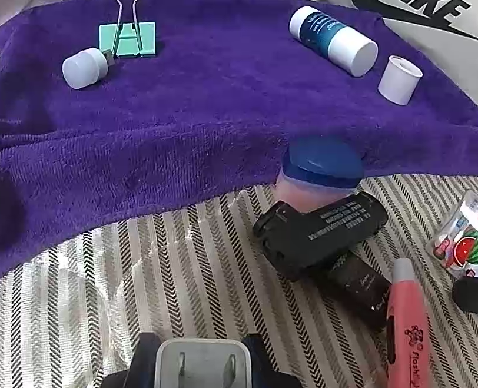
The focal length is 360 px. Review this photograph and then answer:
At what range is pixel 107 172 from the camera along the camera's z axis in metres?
0.137

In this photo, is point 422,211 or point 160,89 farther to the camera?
point 160,89

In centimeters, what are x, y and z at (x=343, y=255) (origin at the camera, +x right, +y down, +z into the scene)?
(4.5, 2.5, 14.7)

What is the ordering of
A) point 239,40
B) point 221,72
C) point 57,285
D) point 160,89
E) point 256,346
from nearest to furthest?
point 256,346, point 57,285, point 160,89, point 221,72, point 239,40

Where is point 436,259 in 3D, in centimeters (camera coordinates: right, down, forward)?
(10.6, 3.1, 17.0)

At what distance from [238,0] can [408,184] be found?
0.709ft

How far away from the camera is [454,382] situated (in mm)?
124

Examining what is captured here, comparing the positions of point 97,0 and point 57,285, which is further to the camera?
point 97,0

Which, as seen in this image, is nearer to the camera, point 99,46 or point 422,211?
point 422,211

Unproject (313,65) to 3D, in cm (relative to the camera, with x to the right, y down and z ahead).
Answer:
(6.2, -10.6, 28.0)

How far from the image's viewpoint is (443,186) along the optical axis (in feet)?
0.704

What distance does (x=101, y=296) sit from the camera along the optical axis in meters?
0.127

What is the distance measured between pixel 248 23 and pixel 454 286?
26.9 centimetres

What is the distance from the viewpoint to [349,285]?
0.458ft

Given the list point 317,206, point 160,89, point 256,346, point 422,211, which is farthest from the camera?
point 160,89

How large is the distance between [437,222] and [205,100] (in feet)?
0.513

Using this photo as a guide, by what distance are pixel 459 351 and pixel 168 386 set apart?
136mm

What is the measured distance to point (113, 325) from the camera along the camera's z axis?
0.395ft

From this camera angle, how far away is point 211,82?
0.760ft

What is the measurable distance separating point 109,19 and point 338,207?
0.781 feet

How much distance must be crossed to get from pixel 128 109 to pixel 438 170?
0.653 ft

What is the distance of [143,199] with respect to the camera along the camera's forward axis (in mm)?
150

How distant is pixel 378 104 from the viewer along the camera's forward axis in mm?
260
